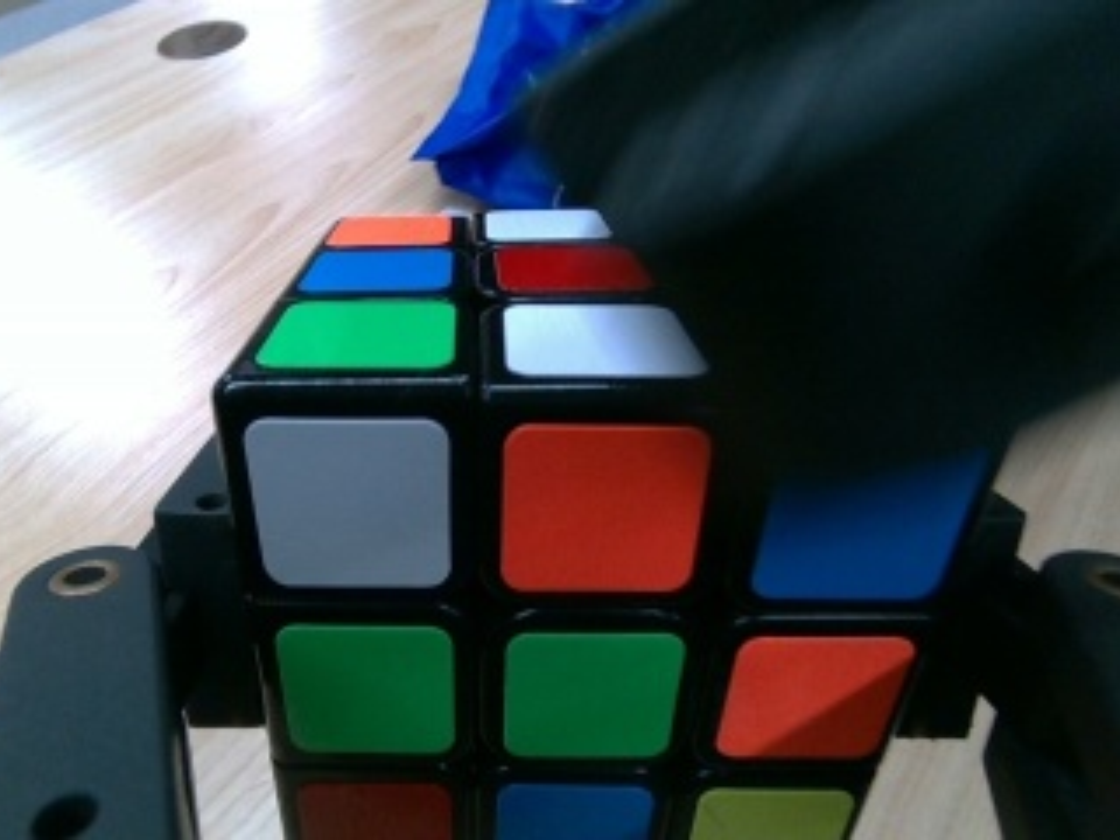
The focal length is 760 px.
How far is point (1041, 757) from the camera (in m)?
0.067
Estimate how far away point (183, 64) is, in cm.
39.5
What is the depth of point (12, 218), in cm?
30.8
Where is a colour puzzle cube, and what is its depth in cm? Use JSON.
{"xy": [589, 628], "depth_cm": 6.8}
